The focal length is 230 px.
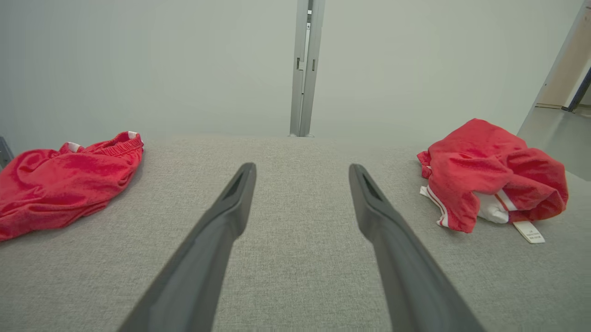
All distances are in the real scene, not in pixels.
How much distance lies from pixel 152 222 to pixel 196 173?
0.102 m

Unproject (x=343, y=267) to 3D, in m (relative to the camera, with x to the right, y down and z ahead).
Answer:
(0.049, 0.110, 0.225)

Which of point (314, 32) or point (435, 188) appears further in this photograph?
point (314, 32)

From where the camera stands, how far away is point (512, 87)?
2.794ft

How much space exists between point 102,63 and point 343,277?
870 mm

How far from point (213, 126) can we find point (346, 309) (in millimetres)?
731

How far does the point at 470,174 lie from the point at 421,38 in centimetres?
65.5

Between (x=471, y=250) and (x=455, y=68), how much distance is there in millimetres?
783

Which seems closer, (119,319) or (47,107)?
(119,319)

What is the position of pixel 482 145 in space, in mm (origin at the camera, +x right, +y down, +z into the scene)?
(268, -19, 314)

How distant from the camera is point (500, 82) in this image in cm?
83.4

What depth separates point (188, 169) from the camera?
35.0cm

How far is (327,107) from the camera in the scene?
2.663ft

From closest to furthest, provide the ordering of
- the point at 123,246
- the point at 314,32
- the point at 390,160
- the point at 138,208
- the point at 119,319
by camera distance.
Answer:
1. the point at 119,319
2. the point at 123,246
3. the point at 138,208
4. the point at 390,160
5. the point at 314,32

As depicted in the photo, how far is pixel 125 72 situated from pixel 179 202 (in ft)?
2.078

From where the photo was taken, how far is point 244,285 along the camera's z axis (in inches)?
8.07

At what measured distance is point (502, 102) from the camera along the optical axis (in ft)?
2.880

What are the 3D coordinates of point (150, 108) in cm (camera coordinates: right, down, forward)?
(-48.2, -16.6, 74.2)

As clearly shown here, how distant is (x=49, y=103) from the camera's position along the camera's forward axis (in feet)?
2.271

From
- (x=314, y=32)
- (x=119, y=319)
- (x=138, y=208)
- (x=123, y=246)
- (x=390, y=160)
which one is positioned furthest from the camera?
(x=314, y=32)

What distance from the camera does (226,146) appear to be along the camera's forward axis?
1.417 ft

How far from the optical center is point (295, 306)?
0.194 meters

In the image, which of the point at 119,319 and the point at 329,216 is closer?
the point at 119,319
